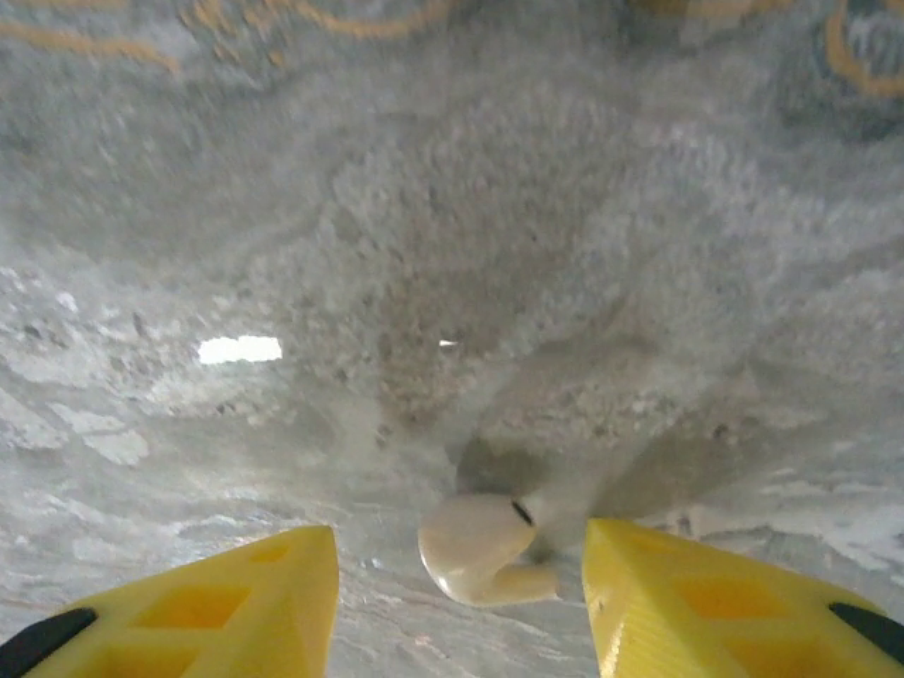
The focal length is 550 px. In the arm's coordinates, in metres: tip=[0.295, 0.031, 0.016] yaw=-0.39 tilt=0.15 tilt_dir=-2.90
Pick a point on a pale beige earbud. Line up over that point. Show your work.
Pale beige earbud: at (472, 540)
Going straight down, the gripper lands at: (460, 548)
Error right in the image ≈ 0.002 m
Error up in the image ≈ 0.006 m
Image right, in the arm's axes = (cos(yaw), sin(yaw)) = (cos(-0.39), sin(-0.39)) = (0.925, -0.380)
Image up, in the arm's axes = (-sin(yaw), cos(yaw)) = (0.380, 0.925)
Move = error right × image right + error up × image up = 0.002 × (0.925, -0.380) + 0.006 × (0.380, 0.925) = (0.004, 0.005) m
Target = tip + move = (0.295, 0.031) + (0.004, 0.005) = (0.299, 0.036) m
Length of the move = √(0.004² + 0.005²) = 0.006 m
Lined up to begin with (within 0.02 m)? 0.006 < 0.02, so yes
